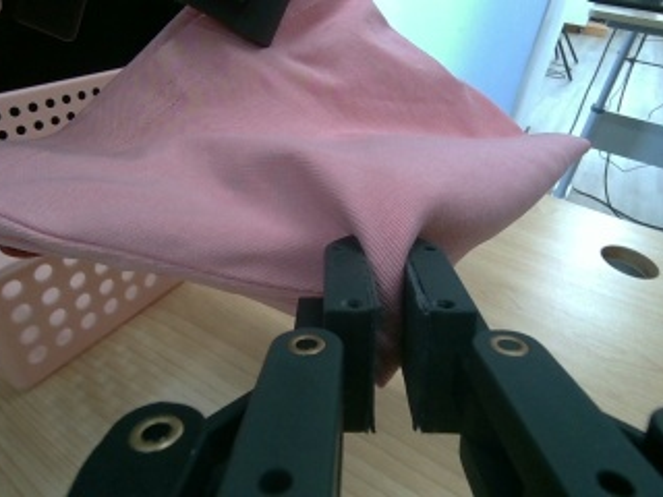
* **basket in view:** Yes
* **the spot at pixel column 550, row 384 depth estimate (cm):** 6
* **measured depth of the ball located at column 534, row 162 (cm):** No ball in view
